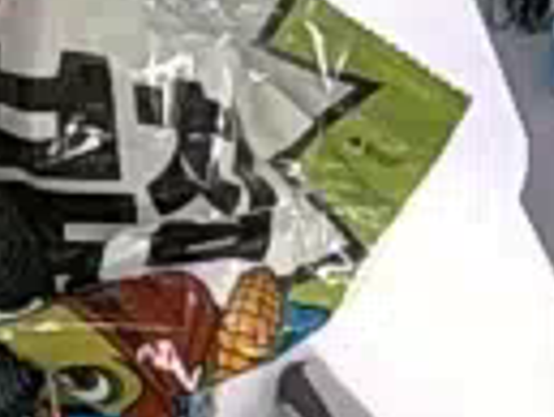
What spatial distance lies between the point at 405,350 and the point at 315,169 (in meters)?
0.45

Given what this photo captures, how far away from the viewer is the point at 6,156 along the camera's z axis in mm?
214

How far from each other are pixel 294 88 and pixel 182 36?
0.093 feet

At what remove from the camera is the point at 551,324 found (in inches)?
36.95

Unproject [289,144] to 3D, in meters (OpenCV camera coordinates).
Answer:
(0.004, -0.015, 0.227)

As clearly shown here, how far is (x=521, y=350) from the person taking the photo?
873 mm

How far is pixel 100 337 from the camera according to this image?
0.23 meters

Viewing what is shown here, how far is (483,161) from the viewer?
0.70 metres

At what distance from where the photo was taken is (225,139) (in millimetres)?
221

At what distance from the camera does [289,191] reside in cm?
23.4

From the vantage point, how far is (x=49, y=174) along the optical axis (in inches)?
8.53

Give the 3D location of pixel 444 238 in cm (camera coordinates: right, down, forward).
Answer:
(12.3, 2.3, 67.9)

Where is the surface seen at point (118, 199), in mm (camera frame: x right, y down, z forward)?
(-36, -1, 221)

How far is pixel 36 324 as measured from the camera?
224 mm
